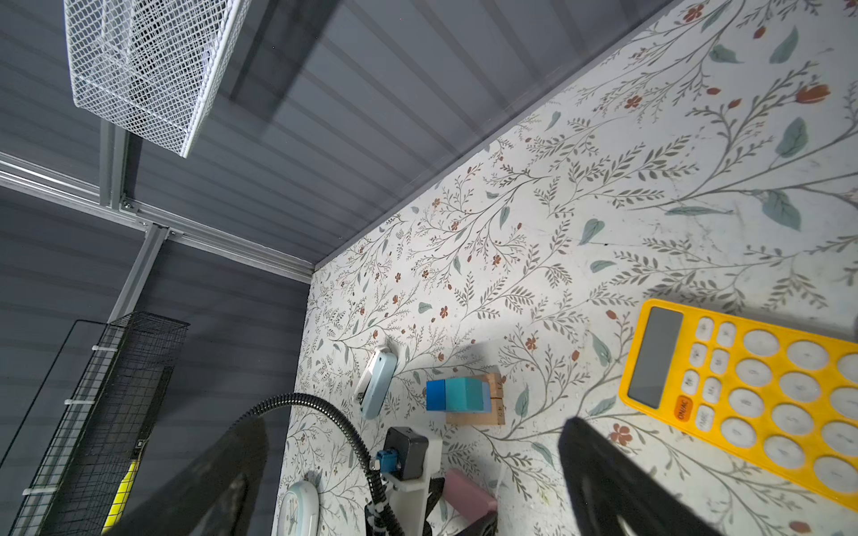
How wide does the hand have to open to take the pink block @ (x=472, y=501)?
0.035 m
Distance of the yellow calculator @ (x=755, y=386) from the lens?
0.199 m
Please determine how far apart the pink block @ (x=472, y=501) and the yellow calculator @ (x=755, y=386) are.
0.259 m
